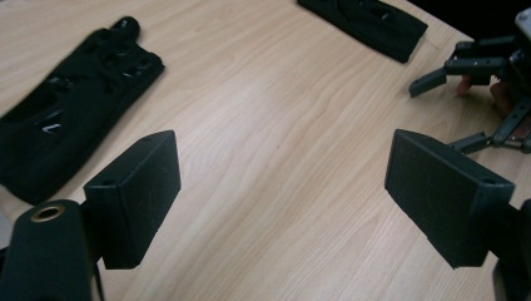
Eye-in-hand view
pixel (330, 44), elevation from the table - 0 mm
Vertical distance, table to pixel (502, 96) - 36 mm
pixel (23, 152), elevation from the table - 15 mm
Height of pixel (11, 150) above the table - 16 mm
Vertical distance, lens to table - 238 mm
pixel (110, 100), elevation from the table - 17 mm
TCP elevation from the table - 141 mm
